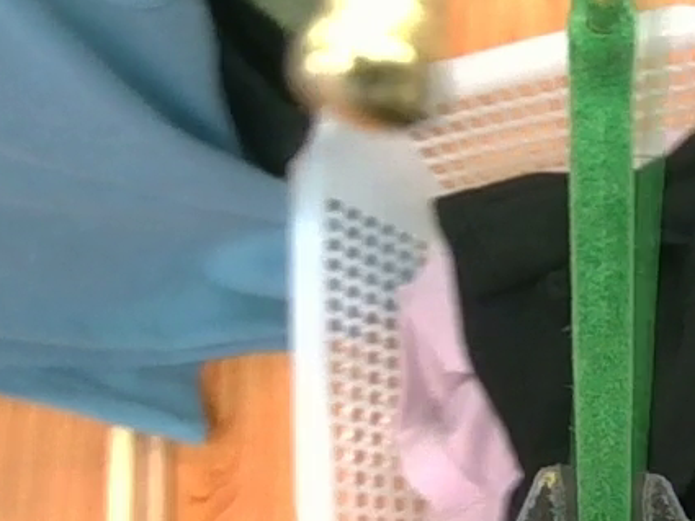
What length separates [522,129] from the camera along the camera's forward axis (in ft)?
1.805

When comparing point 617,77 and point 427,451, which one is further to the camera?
point 427,451

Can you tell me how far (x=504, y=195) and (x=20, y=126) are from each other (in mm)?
198

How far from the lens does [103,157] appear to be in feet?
1.499

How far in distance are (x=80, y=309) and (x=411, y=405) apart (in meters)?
0.168

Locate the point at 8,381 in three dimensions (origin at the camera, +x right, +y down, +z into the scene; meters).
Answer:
(-0.167, 0.064, 0.596)

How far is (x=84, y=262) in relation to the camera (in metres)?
0.535

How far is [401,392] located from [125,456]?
198 mm

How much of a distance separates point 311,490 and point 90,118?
18.2cm

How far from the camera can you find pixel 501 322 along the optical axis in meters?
0.478

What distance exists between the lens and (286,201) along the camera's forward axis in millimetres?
539

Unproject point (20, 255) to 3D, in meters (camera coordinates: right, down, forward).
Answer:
(-0.139, 0.000, 0.521)

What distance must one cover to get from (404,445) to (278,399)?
14.0cm

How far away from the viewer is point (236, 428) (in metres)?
0.645

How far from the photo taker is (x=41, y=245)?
1.697 ft

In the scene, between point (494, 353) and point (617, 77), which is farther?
point (494, 353)

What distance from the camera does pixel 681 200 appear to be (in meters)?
0.428

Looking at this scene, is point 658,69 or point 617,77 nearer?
point 617,77

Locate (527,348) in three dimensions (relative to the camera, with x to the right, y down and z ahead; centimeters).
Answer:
(7.8, 3.8, 46.1)

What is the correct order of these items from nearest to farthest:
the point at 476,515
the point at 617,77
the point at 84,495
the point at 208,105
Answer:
1. the point at 617,77
2. the point at 208,105
3. the point at 476,515
4. the point at 84,495

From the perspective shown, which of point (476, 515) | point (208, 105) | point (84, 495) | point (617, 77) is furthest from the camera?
point (84, 495)

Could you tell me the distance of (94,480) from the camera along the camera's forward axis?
0.677m

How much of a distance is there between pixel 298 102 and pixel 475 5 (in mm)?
231
